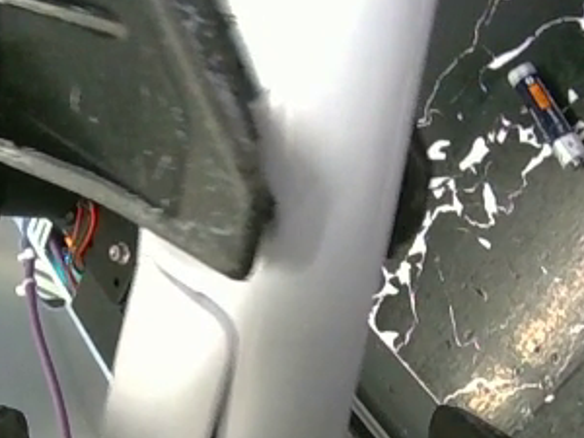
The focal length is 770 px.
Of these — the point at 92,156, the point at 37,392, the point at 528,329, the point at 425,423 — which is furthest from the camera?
the point at 37,392

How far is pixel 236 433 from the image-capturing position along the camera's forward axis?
10.9cm

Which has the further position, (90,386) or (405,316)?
(90,386)

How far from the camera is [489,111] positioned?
0.31 meters

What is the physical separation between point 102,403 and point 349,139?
1.445 ft

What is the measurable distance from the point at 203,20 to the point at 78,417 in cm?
47.0

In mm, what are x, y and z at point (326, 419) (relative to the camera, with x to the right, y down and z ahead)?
(5, 29, 110)

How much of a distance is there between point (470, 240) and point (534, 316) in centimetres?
4.1

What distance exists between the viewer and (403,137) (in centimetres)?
10.1

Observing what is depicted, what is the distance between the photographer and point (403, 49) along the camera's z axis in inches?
3.73

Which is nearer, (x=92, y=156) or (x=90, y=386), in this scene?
(x=92, y=156)

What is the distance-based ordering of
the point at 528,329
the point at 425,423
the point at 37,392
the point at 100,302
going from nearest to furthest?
the point at 528,329
the point at 425,423
the point at 100,302
the point at 37,392

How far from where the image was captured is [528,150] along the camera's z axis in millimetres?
302

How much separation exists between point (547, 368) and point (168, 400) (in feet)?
0.69

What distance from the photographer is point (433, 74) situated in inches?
13.15

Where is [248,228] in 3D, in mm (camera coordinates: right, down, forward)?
(-5, 1, 89)

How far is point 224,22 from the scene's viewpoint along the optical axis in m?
0.10

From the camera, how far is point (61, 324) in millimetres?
535

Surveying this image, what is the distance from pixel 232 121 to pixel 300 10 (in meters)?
0.01

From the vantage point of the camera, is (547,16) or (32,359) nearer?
(547,16)

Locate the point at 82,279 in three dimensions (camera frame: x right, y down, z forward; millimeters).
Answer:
(-143, 41, 511)

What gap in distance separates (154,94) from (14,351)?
539 mm

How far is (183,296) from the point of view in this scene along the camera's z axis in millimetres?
110
